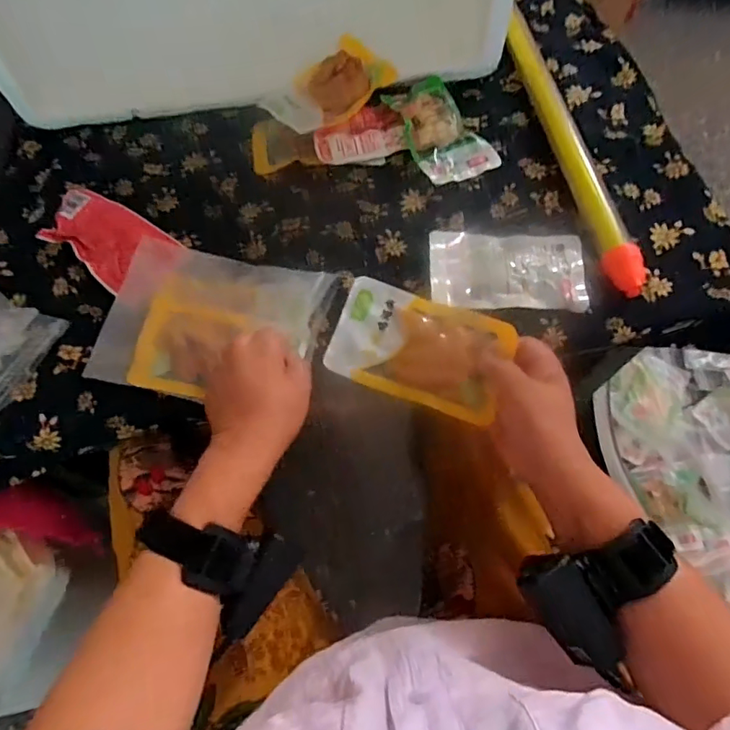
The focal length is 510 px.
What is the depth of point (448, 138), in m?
0.524
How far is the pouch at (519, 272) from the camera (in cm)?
45.7
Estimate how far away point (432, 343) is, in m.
0.394
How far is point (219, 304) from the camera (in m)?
0.428
